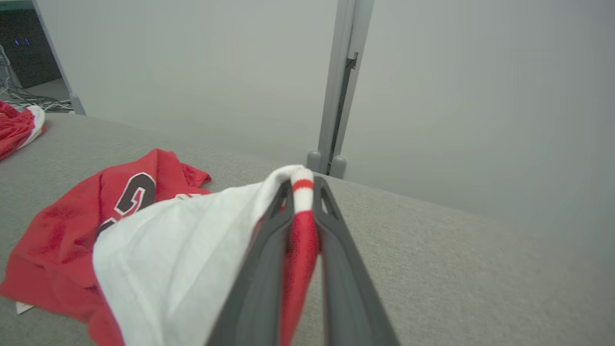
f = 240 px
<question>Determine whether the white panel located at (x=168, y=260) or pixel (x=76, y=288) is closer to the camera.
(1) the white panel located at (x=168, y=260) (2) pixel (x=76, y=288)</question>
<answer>1</answer>
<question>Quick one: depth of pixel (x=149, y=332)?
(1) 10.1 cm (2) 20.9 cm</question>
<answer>1</answer>
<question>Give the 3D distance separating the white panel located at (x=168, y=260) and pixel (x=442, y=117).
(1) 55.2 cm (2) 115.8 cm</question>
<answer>1</answer>
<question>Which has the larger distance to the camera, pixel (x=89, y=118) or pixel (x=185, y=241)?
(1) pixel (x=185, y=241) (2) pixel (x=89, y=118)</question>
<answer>2</answer>
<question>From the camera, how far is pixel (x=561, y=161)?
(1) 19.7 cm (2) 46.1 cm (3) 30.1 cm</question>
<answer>2</answer>
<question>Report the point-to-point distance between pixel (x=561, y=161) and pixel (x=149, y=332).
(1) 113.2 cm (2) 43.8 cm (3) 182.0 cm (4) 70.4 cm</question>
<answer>4</answer>
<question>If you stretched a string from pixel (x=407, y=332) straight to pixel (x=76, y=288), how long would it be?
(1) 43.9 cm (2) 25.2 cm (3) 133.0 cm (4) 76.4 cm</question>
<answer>2</answer>
